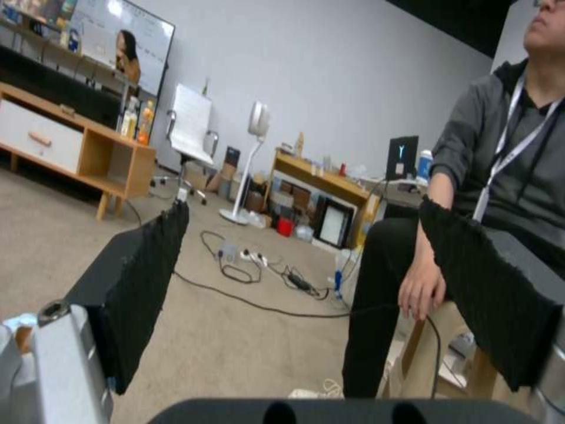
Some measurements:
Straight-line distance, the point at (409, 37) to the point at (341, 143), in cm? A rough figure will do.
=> 177 centimeters
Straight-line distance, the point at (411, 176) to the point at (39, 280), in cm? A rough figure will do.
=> 196 centimeters
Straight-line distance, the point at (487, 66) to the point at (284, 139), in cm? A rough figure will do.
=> 365 centimeters
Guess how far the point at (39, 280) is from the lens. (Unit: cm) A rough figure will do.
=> Roughly 100 centimeters.
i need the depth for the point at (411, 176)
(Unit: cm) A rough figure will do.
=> About 190 centimeters.
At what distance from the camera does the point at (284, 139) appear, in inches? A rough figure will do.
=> About 185 inches from the camera.
